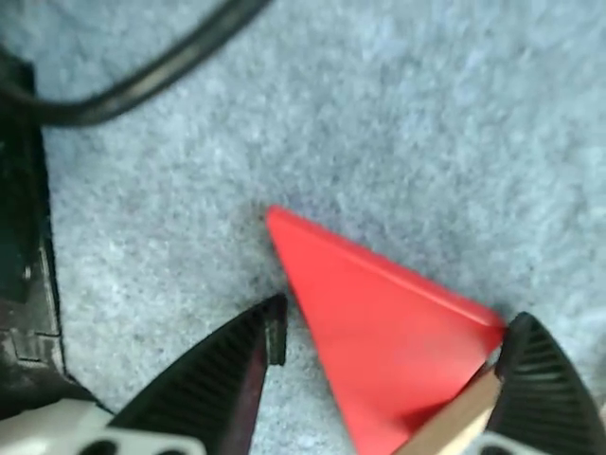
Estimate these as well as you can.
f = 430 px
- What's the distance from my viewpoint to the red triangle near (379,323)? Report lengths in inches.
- around 4.2 in
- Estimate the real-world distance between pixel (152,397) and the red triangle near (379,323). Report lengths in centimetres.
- around 5.4 cm
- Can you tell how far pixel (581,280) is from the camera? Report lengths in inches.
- around 4.4 in
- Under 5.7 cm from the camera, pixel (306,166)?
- no
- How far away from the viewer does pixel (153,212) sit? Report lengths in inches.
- around 4.2 in
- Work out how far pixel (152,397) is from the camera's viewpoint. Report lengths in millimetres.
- around 82 mm
